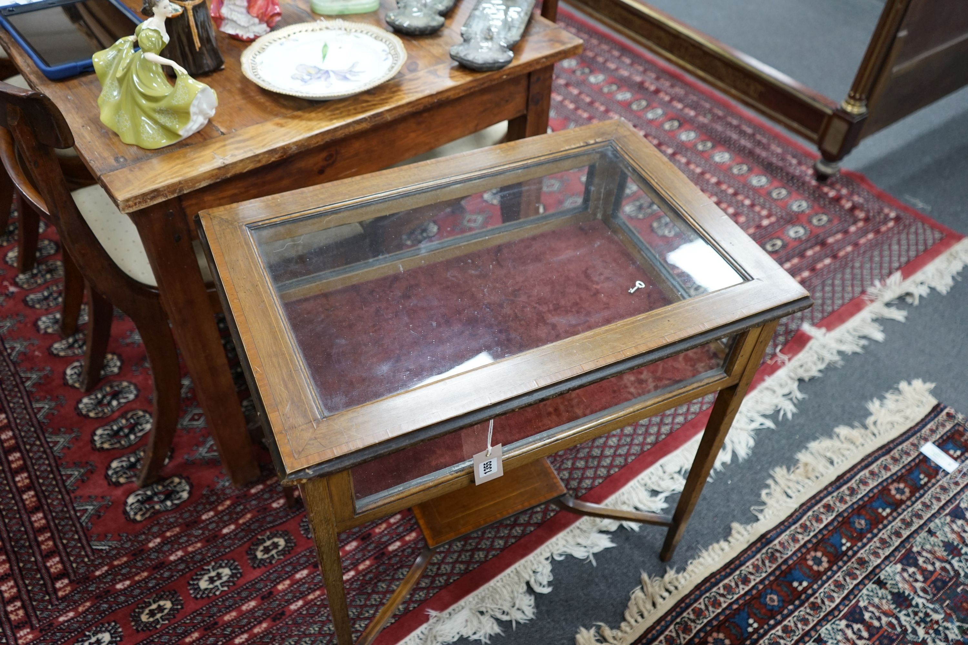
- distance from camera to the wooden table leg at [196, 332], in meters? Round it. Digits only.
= 1.5
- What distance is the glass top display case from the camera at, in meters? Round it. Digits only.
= 1.3
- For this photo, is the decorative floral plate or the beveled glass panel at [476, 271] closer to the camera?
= beveled glass panel
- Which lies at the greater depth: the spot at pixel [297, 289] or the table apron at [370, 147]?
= table apron at [370, 147]
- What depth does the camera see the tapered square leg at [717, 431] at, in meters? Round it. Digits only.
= 1.4
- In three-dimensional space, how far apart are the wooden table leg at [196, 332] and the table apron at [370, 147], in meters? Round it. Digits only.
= 0.4
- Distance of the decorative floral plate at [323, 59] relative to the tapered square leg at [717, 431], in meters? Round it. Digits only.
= 0.8
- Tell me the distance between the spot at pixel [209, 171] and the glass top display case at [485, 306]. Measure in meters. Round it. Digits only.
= 0.4
